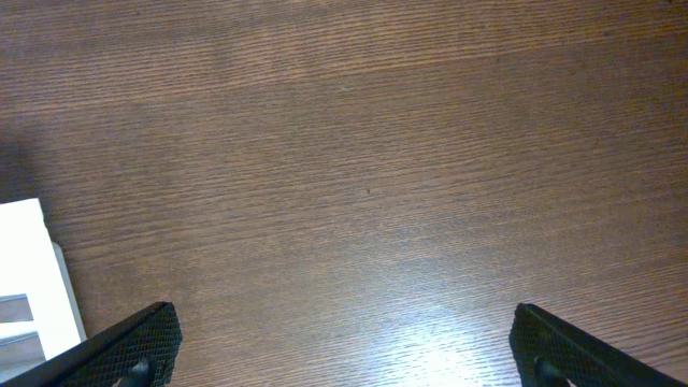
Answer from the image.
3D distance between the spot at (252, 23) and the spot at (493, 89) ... 18.2 cm.
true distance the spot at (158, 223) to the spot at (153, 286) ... 4.4 cm.
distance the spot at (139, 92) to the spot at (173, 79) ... 2.4 cm.
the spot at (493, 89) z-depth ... 26.3 cm.
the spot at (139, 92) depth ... 23.0 cm.
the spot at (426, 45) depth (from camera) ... 25.4 cm.
